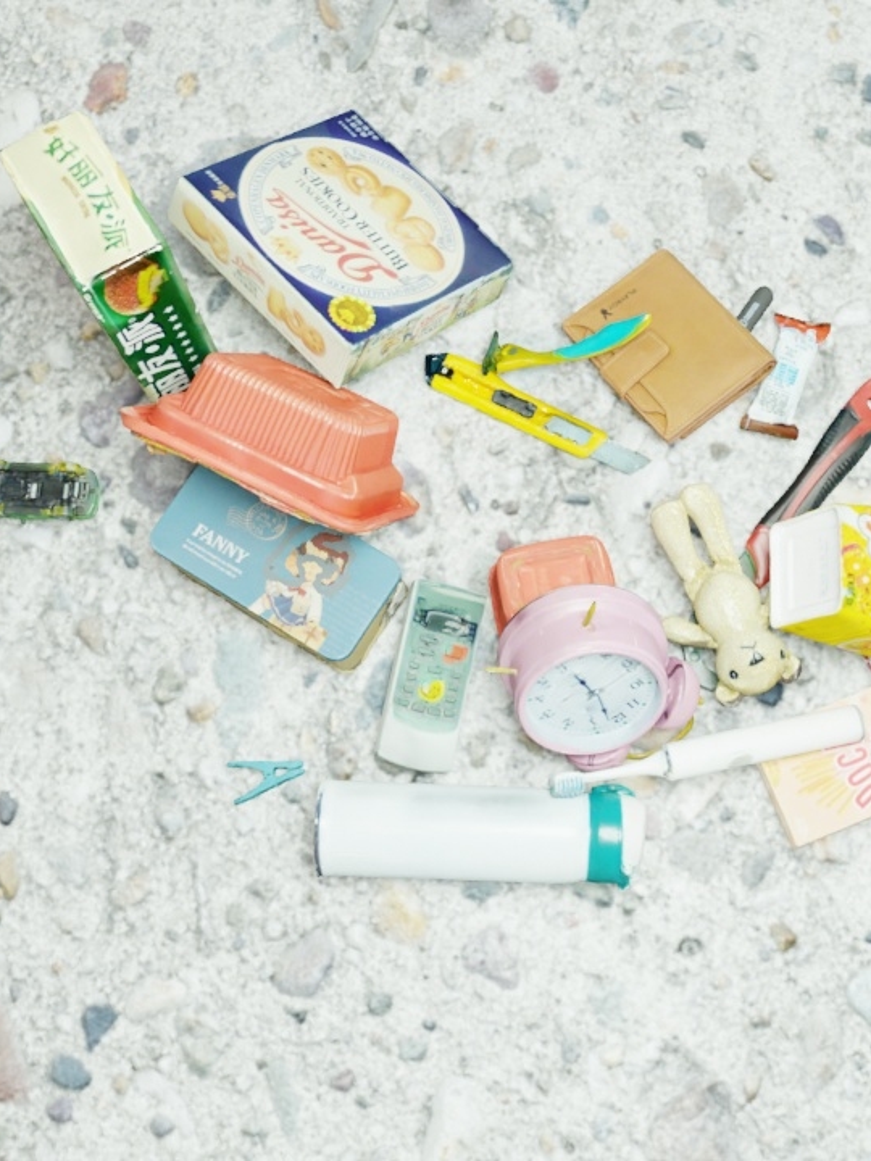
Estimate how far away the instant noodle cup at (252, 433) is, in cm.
102.4
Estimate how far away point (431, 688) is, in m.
1.04
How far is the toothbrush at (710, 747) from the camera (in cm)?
101.4
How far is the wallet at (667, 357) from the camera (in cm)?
110.6
